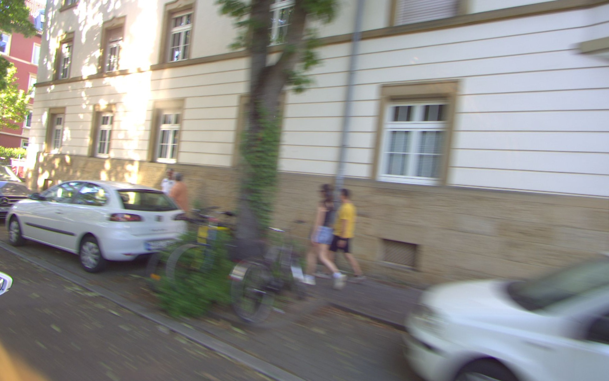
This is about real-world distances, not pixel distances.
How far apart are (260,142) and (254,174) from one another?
17.5 inches

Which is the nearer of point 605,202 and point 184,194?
point 605,202

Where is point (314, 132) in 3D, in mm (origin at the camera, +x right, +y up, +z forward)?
(210, 1506, 7396)

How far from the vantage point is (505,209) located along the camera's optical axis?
5.38 m

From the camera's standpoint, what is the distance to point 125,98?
444 inches

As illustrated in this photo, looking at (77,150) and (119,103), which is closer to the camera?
(119,103)

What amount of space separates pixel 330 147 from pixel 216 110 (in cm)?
386

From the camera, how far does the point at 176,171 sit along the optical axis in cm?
963

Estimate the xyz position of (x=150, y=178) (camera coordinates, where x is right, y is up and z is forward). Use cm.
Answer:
(-508, 65, 1025)

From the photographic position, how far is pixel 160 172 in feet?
32.8

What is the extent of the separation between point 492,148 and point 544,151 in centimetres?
76

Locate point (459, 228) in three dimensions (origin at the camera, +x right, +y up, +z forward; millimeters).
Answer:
(2800, -508, 5705)

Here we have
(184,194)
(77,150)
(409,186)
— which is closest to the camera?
(409,186)

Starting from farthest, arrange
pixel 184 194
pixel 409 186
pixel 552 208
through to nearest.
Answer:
pixel 184 194
pixel 409 186
pixel 552 208

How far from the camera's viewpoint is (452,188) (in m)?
5.84

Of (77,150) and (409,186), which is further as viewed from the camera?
(77,150)

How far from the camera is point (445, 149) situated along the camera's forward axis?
237 inches

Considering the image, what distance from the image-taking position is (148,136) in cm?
1051

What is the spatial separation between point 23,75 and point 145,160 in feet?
112

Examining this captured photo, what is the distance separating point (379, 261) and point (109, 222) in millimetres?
5010

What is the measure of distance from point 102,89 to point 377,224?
11.8m

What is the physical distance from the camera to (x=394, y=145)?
22.2ft

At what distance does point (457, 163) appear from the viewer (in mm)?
5850
